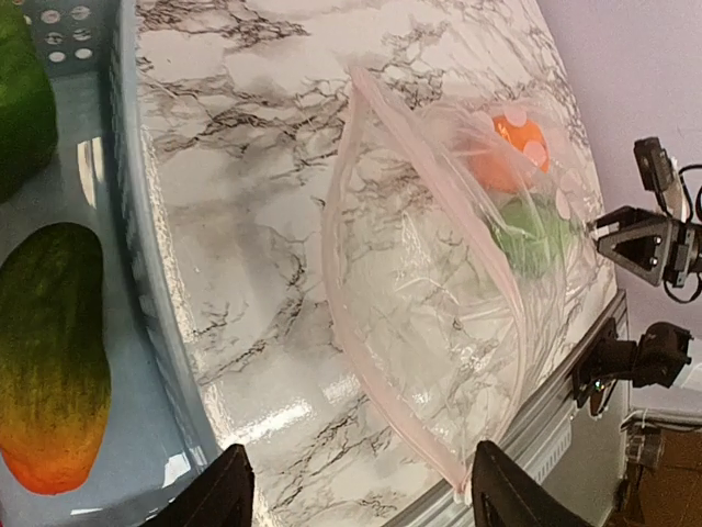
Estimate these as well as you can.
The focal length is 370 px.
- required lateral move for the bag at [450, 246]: right
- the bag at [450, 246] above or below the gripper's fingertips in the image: above
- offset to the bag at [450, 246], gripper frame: right 0.076 m, down 0.021 m and forward 0.223 m
